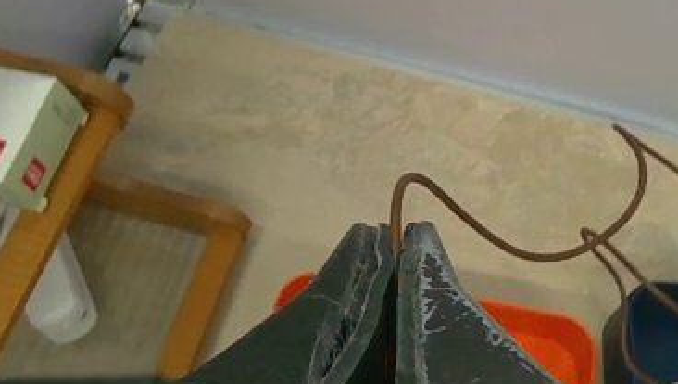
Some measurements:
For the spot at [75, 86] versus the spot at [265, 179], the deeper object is the spot at [265, 179].
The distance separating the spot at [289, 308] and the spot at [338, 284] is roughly 1.0 cm.
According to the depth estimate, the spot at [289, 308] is 10.2 cm from the camera.
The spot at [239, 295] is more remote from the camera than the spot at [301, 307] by 42.7 cm.
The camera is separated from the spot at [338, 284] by 10.9 cm.
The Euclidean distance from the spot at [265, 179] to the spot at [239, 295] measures 8.3 cm.
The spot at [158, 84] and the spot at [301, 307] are 52.4 cm apart.
